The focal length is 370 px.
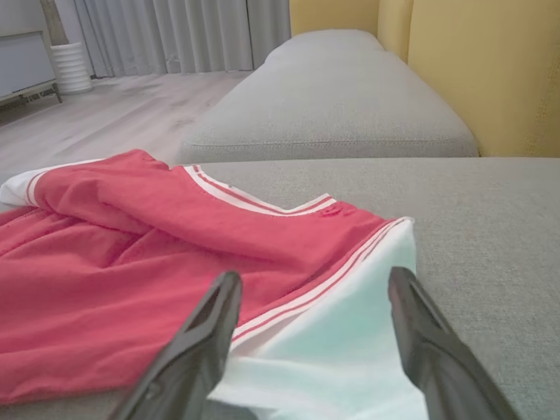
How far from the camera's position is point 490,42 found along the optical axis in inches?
25.97

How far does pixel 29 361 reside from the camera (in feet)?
0.60

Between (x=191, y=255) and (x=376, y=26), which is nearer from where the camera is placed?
(x=191, y=255)

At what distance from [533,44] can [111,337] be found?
63.3cm

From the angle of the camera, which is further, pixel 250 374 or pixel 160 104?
pixel 160 104

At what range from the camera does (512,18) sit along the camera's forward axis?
0.58 m

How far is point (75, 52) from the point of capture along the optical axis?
3.19 m

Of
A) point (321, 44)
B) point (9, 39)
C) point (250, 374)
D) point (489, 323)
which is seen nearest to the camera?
point (250, 374)

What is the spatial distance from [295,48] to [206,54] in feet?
7.49

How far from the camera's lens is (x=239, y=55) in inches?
145.48

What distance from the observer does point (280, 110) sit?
72.5cm

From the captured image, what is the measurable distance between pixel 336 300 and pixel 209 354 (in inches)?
4.45

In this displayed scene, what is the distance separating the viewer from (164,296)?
22.2 cm

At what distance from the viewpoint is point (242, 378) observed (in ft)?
0.53

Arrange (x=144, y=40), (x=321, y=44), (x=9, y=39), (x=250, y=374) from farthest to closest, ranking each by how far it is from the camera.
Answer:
1. (x=144, y=40)
2. (x=9, y=39)
3. (x=321, y=44)
4. (x=250, y=374)

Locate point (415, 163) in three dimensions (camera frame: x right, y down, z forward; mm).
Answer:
(153, -52, 410)

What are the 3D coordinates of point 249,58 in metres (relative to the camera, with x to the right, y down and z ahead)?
(-0.280, -1.438, 3.690)

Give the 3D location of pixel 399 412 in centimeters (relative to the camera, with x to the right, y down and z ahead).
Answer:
(5.2, 8.9, 14.8)

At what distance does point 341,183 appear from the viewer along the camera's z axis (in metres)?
0.36

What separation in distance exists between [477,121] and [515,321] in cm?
59.4

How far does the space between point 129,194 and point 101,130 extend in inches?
83.10

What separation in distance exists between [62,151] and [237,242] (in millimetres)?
1954

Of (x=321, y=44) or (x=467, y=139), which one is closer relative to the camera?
(x=467, y=139)
